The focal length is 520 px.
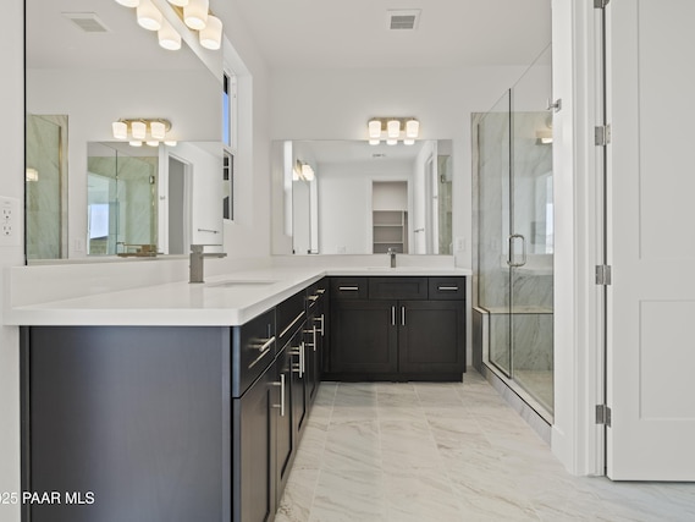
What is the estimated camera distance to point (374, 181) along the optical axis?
4.41 m

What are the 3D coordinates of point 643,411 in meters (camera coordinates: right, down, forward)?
(1.23, 0.63, 2.14)

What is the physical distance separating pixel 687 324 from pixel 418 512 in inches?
52.6

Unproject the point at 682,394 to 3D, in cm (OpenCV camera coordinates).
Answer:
(139, 55, 213)

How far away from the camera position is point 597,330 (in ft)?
7.15

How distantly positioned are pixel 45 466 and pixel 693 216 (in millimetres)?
2419

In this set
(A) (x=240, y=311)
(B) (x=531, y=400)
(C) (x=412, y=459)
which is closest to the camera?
(A) (x=240, y=311)

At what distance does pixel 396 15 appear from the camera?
340 centimetres

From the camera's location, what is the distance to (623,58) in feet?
6.99

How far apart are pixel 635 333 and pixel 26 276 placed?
217 centimetres

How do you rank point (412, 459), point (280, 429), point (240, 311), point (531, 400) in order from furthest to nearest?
point (531, 400) → point (412, 459) → point (280, 429) → point (240, 311)

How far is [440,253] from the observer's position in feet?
14.3

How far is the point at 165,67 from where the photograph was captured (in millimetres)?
2229

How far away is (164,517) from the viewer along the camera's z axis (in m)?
1.28

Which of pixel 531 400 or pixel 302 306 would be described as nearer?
pixel 302 306

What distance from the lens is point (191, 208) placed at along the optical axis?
259 centimetres

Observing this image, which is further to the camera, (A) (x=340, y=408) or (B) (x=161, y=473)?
(A) (x=340, y=408)

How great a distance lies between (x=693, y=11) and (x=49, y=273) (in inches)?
101

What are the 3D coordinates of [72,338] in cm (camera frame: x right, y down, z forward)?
(-67, 19, 131)

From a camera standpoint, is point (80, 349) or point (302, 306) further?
point (302, 306)

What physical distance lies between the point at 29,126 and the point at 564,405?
7.41 feet

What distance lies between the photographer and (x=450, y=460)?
94.2 inches

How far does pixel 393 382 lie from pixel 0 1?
3.22 m
